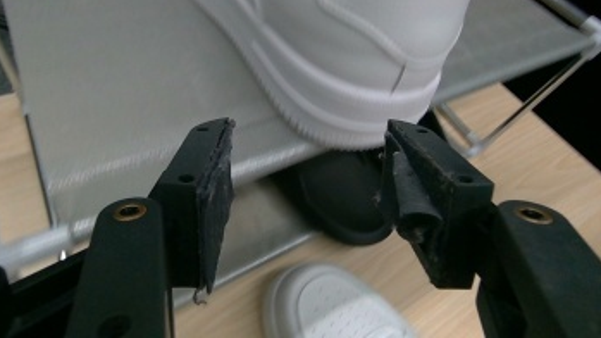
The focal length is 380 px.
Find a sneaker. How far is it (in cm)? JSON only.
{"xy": [321, 304], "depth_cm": 27.8}
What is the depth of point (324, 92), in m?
0.194
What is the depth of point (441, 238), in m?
0.074
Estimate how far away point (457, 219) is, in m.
0.072
